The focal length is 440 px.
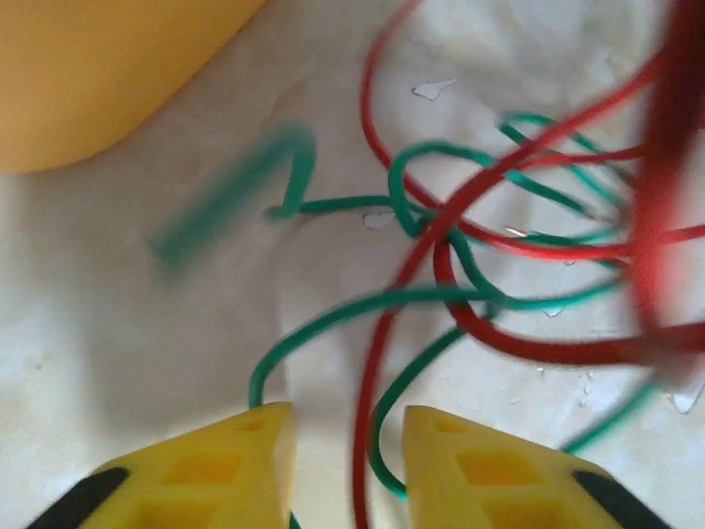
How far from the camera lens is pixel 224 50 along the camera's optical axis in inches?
5.28

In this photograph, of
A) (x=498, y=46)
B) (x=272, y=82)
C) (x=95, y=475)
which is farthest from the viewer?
(x=498, y=46)

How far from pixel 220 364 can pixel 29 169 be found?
65 millimetres

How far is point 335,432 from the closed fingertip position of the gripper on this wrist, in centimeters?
1.0

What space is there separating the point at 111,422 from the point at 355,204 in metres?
0.081

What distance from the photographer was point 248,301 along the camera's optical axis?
109mm

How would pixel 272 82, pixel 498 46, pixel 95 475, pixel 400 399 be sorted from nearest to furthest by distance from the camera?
pixel 95 475 < pixel 400 399 < pixel 272 82 < pixel 498 46

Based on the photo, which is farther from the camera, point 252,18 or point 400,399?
point 252,18

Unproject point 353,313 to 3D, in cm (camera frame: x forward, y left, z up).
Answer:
(11.2, -0.2, -1.2)

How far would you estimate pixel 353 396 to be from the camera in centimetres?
10.6

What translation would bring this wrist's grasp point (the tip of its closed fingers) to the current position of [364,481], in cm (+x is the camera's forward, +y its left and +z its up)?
(0.5, -0.4, -1.4)

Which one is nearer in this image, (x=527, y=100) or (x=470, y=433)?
(x=470, y=433)

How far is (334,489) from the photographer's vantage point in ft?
0.322

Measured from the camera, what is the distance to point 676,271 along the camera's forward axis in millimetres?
133

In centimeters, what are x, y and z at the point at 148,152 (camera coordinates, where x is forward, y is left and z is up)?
(11.9, 5.4, 3.2)

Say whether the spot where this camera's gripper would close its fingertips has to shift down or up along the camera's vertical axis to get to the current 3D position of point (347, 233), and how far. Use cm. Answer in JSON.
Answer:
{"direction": "up", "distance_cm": 4.4}

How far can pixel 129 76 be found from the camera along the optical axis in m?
0.097

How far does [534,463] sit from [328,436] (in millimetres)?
49

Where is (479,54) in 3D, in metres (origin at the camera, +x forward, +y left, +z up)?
(0.150, -0.047, 0.074)

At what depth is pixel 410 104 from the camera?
13.8 centimetres

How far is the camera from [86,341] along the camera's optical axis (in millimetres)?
100

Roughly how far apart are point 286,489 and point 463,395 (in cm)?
4.9

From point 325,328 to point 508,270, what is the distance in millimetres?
55

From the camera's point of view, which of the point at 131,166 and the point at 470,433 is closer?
the point at 470,433

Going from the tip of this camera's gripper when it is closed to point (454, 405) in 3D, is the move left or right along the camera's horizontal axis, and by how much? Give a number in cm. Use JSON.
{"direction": "right", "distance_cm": 2.7}

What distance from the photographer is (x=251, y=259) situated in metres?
0.113

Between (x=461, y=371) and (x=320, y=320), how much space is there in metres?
0.039
